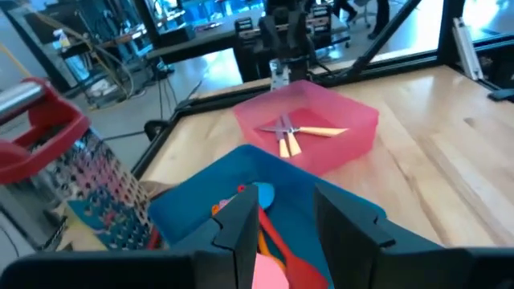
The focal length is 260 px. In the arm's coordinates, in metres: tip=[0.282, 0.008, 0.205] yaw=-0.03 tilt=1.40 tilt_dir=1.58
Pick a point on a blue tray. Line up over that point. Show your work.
Blue tray: at (201, 193)
Where the gripper would land: below the image
Offset right in the image: about -0.141 m
Offset up in the image: about 0.226 m
Image right, in the arm's axes = (cos(yaw), sin(yaw)) = (cos(-0.03), sin(-0.03)) = (1.000, -0.030)
Image up, in the arm's axes = (-sin(yaw), cos(yaw)) = (0.030, 1.000)
Move = offset right * image right + offset up * image up = -0.141 * (1.000, -0.030) + 0.226 * (0.030, 1.000) = (-0.134, 0.230) m
New position = tip + move = (0.282, 0.008) + (-0.134, 0.230) = (0.148, 0.238) m
Distance to move = sqrt((-0.134)^2 + 0.230^2) = 0.266 m
Lined up before the move (within 0.02 m)? 0.266 >= 0.02, so no
